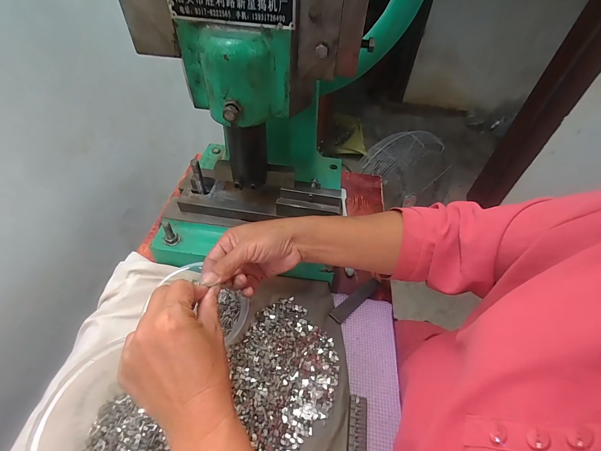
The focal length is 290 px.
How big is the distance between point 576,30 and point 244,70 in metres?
1.422

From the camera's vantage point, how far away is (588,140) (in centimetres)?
122.0

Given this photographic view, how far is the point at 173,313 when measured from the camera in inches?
8.26

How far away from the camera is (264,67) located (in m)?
0.281

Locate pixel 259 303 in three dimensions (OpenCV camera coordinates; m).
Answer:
(-0.056, 0.106, 0.402)

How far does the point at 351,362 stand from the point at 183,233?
0.285 m

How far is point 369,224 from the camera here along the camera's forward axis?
1.145 ft

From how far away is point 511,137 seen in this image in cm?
134.5

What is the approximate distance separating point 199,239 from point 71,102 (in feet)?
1.109

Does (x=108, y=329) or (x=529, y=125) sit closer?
(x=108, y=329)

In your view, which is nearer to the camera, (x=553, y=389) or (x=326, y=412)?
(x=553, y=389)

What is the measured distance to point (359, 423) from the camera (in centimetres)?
31.4

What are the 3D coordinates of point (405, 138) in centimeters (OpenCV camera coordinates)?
(38.8, -32.1, 109.4)

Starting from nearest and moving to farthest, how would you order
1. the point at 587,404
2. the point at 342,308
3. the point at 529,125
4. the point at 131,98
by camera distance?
the point at 587,404
the point at 342,308
the point at 131,98
the point at 529,125

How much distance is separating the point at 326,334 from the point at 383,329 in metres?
0.080

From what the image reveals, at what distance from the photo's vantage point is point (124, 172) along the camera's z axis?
2.095 feet

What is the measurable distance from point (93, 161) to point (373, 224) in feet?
1.782

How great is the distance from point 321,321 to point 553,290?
24.7 cm

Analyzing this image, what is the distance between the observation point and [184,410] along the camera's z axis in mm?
197

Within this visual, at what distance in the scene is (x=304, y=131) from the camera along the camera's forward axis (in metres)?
0.491

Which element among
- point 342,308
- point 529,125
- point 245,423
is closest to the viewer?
point 245,423

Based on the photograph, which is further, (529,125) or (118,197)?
(529,125)

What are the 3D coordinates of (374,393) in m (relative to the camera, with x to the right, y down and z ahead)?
(0.087, 0.196, 0.343)
